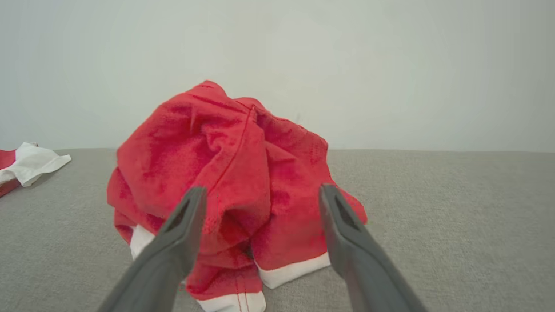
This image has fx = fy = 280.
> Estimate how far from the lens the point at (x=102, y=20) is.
about 597 mm
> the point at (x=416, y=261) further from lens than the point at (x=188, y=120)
yes
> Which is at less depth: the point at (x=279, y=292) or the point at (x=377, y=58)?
the point at (x=279, y=292)
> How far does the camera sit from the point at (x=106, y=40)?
about 613 mm
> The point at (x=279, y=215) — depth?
about 183 mm
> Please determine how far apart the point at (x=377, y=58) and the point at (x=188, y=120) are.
about 436 mm
